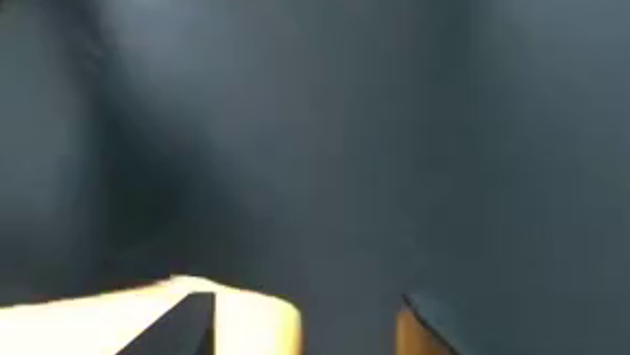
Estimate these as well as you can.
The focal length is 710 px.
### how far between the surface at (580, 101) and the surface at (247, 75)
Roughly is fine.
13 centimetres

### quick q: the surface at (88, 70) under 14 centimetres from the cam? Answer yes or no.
No

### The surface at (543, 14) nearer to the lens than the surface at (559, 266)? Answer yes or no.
No

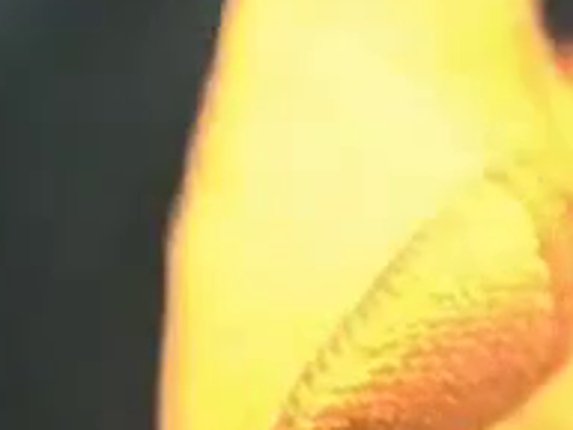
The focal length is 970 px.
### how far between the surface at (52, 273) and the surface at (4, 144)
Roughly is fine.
7 centimetres

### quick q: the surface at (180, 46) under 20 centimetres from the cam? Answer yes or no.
No

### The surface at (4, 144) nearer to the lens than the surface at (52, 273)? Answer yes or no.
No

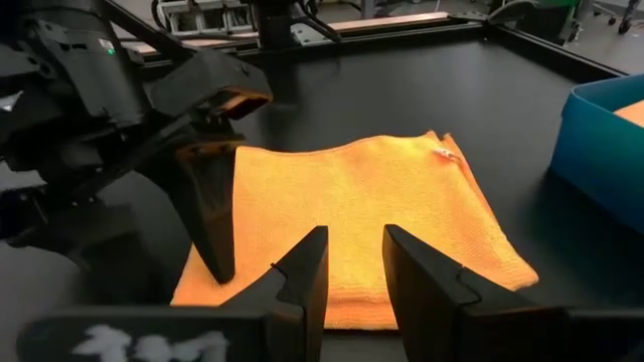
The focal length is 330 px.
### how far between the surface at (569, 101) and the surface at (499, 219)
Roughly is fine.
10 centimetres

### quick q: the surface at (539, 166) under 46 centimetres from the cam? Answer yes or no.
Yes

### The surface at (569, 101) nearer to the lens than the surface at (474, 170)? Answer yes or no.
Yes

